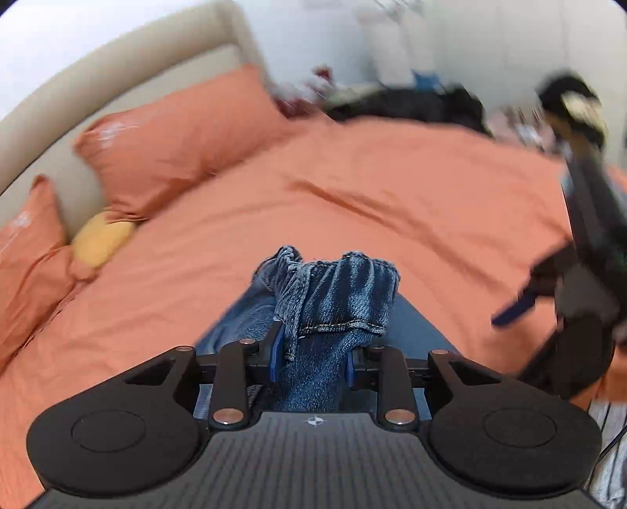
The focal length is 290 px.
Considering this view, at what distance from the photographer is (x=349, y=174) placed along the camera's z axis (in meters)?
0.613

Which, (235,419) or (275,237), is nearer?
(235,419)

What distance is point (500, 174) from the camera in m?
0.503

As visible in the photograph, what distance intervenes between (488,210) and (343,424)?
0.488 m

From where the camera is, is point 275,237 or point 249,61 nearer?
point 275,237

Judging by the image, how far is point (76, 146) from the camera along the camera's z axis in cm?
70.1

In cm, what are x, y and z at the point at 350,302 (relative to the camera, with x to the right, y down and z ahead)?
(1.7, 1.9, 13.5)

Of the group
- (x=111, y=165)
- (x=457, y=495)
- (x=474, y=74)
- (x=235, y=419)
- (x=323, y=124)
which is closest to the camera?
(x=457, y=495)

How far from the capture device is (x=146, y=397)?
60 millimetres

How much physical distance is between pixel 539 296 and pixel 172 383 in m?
0.229

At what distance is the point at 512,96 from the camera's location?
1078 millimetres

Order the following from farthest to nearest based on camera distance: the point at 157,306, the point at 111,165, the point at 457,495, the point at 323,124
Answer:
the point at 323,124 → the point at 111,165 → the point at 157,306 → the point at 457,495

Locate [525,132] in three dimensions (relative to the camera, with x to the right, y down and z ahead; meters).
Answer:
(0.792, -0.483, 0.815)

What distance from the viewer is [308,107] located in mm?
958

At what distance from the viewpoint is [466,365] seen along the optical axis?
81mm

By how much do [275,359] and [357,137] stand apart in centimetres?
79.5

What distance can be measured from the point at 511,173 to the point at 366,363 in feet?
1.967

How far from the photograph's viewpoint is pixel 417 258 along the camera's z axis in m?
0.398

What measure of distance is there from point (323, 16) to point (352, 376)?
1841mm

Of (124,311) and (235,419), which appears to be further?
(124,311)

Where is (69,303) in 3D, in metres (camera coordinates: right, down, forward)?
(-0.622, 0.106, 0.551)

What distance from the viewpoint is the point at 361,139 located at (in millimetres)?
763

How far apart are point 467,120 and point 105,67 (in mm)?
1288
